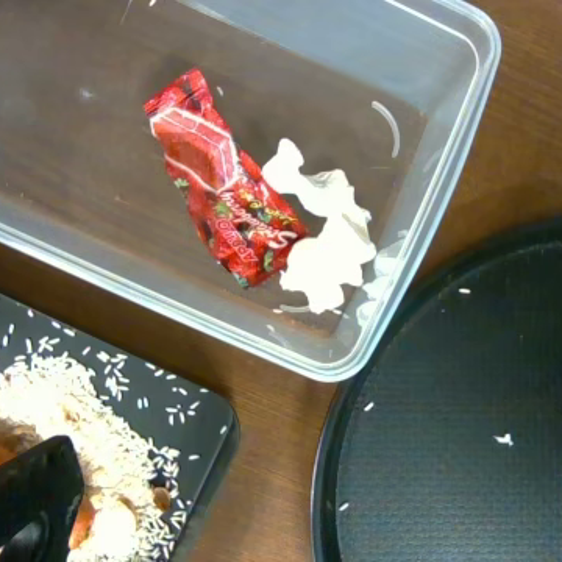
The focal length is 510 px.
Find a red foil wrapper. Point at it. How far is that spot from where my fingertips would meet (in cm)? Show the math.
Where the fingertips would meet: pixel (325, 461), depth ≈ 9.5 cm
Red foil wrapper: pixel (247, 224), depth ≈ 31.2 cm
Forward = object depth − fingertip depth = 31.2 − 9.5 = 21.7 cm
Right of the fingertips ≈ -5.0 cm
Down from the fingertips ≈ -7.0 cm
Straight-line distance = √(forward² + right² + down²) = √(21.7² + (-5.0)² + (-7.0)²) = 23.3 cm
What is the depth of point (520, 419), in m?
0.321
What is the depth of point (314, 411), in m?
0.319
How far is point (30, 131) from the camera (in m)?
0.318
